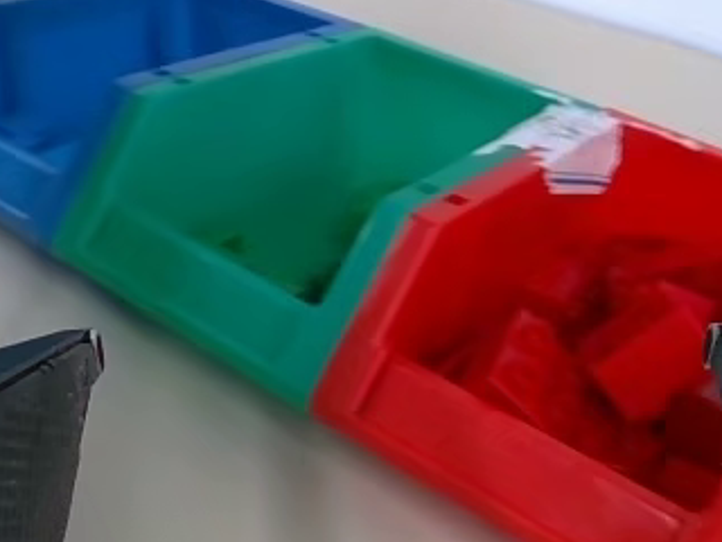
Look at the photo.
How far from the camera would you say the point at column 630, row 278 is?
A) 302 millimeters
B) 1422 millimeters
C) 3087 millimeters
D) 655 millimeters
A
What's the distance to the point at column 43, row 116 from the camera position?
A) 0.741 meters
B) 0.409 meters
B
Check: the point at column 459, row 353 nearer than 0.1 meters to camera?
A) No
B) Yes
A
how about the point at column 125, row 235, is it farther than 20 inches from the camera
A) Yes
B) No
B
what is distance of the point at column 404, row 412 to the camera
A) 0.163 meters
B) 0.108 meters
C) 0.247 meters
C
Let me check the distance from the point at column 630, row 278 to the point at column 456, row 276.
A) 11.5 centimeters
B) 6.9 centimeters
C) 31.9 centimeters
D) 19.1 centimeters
B
